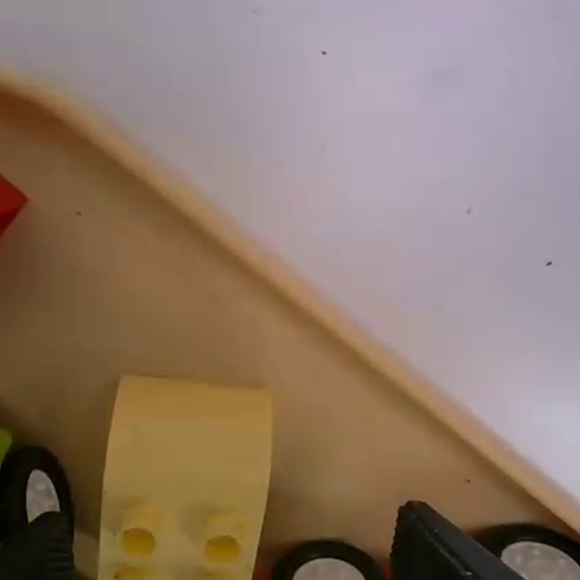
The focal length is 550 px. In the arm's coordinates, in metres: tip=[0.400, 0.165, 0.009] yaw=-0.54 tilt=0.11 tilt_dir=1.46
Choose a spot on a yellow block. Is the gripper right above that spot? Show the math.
Yellow block: at (188, 469)
Going straight down, the gripper lands at: (236, 492)
Offset right in the picture: about -0.009 m
Offset up in the picture: about 0.005 m
Picture right, in the arm's axes = (cos(yaw), sin(yaw)) = (cos(-0.54), sin(-0.54)) = (0.858, -0.514)
Picture up, in the arm's axes = (-sin(yaw), cos(yaw)) = (0.514, 0.858)
Move = offset right * picture right + offset up * picture up = -0.009 * (0.858, -0.514) + 0.005 * (0.514, 0.858) = (-0.005, 0.009) m
Goal = tip + move = (0.400, 0.165) + (-0.005, 0.009) = (0.395, 0.174) m
Length of the move = sqrt((-0.005)^2 + 0.009^2) = 0.010 m
Lined up (within 0.02 m)? 0.010 < 0.02, so yes
